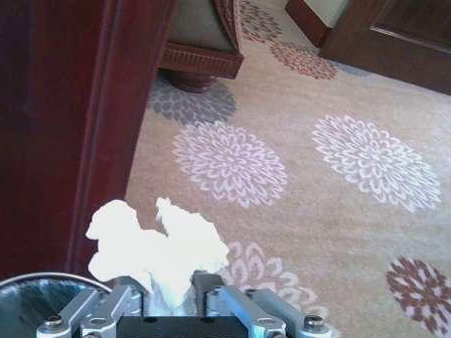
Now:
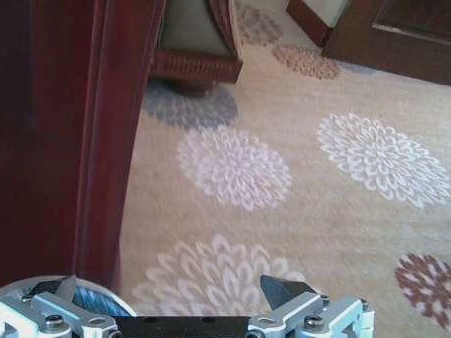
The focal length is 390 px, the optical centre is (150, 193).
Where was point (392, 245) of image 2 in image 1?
[384, 248]
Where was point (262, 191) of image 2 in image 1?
[258, 189]
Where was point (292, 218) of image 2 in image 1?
[287, 217]
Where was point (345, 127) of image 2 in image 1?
[340, 129]
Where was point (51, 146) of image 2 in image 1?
[52, 133]
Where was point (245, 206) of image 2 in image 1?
[241, 203]
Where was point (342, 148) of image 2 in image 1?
[337, 149]
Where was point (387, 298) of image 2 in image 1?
[378, 301]
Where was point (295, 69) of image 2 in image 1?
[293, 68]
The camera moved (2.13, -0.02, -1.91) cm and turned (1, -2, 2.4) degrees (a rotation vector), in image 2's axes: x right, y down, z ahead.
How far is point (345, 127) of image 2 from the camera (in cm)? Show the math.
In image 1: (340, 129)
Lens distortion: small
Corrected for the turn = (340, 129) rotated by (-1, 2, -2.4) degrees = (354, 127)
Parallax in x = 354 − 345 = 9 px, too small to triangulate
Depth by eye ≈ 132.7 cm
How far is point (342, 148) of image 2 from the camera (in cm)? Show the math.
In image 1: (337, 149)
Lens distortion: small
Corrected for the turn = (337, 149) rotated by (-1, 2, -2.4) degrees = (352, 147)
Parallax in x = 352 − 342 = 10 px
Pixels from centre = 352 − 150 = 202 px
Depth = (focal length × move right − pixels from centre × move ahead) / parallax = (390 × 2.13 − 202 × (-1.91)) / 10 = (830.7 − (-385.82)) / 10 = 1216.52 / 10 = 121.7 cm
